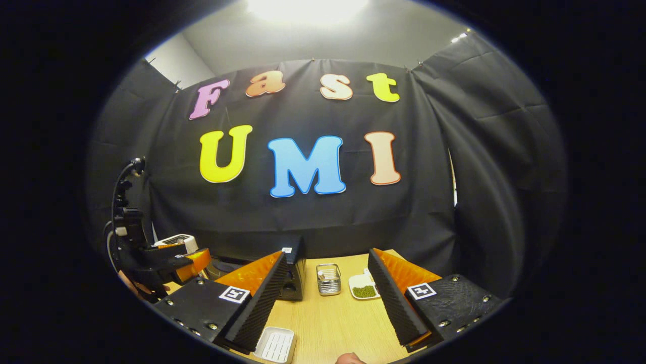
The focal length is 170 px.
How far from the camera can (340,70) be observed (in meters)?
0.779

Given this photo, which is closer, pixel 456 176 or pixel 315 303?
pixel 315 303

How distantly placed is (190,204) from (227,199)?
0.913ft

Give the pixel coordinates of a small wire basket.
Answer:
(327,278)

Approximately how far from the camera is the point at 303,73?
0.752 m

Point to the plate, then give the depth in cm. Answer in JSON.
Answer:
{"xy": [364, 289], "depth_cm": 40.6}

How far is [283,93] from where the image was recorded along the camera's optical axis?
0.726 m

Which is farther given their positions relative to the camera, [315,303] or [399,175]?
[399,175]

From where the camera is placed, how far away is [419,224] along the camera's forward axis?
722 millimetres

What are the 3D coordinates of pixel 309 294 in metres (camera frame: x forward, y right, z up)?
(0.416, -0.052, -0.400)

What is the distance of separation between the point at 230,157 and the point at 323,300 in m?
0.768

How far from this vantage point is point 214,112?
0.685m

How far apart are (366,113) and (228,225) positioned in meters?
0.949

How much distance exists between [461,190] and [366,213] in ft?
1.789

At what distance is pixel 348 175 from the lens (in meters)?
0.725

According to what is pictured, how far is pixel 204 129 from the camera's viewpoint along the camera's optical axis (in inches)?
26.52

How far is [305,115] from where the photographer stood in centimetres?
72.5

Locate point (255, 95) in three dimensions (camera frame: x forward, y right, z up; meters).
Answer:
(0.713, -0.385, 0.565)

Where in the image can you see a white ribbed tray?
(274, 344)

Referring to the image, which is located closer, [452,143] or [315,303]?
[315,303]
